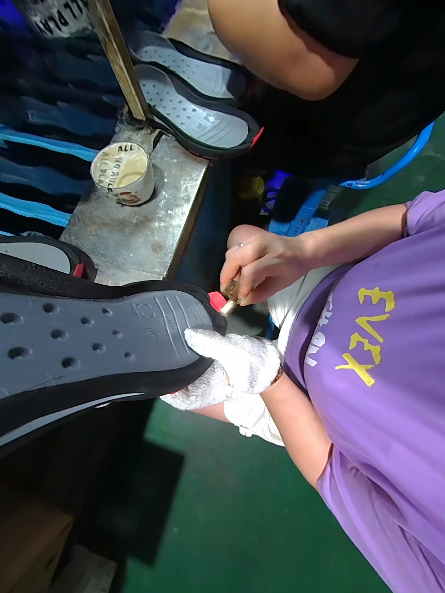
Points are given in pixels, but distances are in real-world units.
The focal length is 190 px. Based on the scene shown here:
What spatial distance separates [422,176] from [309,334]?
154.8 centimetres

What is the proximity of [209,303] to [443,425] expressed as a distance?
0.244 metres

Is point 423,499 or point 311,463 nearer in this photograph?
point 423,499

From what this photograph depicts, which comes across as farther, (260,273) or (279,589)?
(279,589)

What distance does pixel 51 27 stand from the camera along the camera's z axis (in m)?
0.269

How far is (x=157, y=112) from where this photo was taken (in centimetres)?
40.3

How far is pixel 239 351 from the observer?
7.85 inches

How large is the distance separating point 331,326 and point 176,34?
2.808ft

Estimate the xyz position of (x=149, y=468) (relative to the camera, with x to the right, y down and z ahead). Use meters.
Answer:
(-0.343, 0.813, 0.915)

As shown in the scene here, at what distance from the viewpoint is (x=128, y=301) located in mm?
186

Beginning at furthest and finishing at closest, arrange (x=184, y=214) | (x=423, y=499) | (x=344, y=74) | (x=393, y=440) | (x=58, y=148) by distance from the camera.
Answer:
(x=58, y=148) → (x=184, y=214) → (x=344, y=74) → (x=393, y=440) → (x=423, y=499)

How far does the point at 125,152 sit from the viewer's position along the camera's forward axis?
365 millimetres

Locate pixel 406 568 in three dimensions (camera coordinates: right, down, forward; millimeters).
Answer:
(133, 197, 140)

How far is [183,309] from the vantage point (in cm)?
24.1

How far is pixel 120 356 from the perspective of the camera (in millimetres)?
134

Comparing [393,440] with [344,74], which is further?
[344,74]

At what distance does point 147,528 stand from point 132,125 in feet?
4.516

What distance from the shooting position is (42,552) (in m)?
0.432

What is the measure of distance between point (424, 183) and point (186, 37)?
4.687 ft

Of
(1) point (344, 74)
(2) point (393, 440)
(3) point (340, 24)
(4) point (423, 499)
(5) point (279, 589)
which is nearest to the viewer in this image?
(4) point (423, 499)

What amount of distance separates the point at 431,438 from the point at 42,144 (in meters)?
0.918

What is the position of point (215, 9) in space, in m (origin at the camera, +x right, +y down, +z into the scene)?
(-0.012, -0.476, 0.321)

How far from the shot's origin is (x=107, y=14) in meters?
0.271
